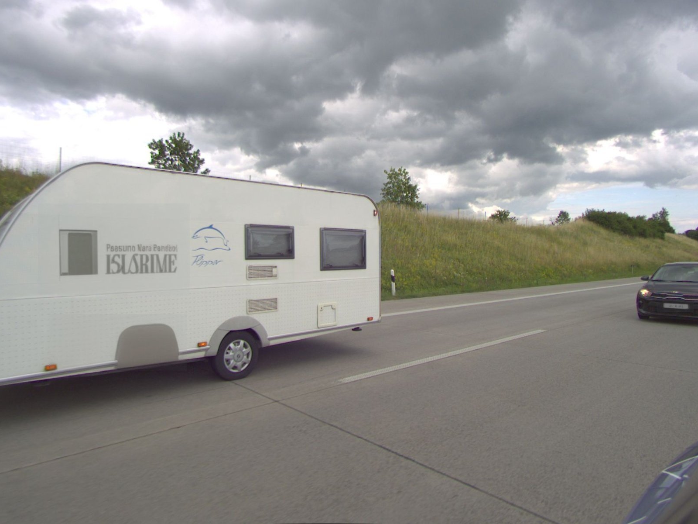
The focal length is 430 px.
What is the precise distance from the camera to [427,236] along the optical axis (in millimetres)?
32681

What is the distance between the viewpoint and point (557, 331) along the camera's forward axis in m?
9.22

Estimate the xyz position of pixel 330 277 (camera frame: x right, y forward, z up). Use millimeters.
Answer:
(-269, 6429, -226)

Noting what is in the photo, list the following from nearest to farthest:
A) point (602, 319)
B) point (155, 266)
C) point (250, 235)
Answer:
1. point (155, 266)
2. point (250, 235)
3. point (602, 319)

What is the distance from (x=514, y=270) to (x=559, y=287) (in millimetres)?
9139

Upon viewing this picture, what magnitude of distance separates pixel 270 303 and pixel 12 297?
9.06ft

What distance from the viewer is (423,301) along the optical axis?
15.2 metres

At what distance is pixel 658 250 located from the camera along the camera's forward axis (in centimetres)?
7938

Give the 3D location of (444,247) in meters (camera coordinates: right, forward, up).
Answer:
(6.85, 31.62, 1.00)

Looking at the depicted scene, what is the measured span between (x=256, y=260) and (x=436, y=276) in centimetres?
2056

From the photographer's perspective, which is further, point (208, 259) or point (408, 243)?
point (408, 243)

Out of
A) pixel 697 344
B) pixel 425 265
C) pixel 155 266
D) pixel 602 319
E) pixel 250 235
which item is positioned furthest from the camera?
pixel 425 265

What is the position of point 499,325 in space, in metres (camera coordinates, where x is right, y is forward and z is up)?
(3.33, 9.81, -1.36)

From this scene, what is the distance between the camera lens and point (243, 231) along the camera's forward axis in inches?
212

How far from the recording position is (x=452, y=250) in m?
31.7

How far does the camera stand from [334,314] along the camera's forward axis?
6451 mm

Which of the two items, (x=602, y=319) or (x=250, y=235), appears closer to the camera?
(x=250, y=235)

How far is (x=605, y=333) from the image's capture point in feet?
29.1

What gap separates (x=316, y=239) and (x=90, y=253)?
292 cm

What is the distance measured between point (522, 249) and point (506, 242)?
162 centimetres

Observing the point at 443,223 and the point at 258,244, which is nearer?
the point at 258,244

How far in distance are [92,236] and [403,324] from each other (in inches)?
280

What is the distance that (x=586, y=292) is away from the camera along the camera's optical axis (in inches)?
787
